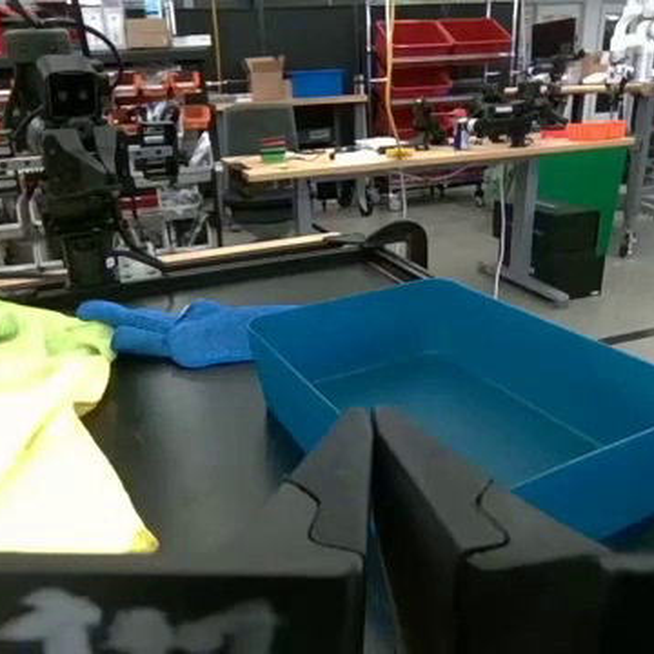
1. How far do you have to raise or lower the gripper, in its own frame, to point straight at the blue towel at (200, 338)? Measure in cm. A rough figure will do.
14 cm down
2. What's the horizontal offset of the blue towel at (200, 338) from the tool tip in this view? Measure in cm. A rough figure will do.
11 cm left
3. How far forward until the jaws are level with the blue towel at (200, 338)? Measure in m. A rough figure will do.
roughly 0.40 m
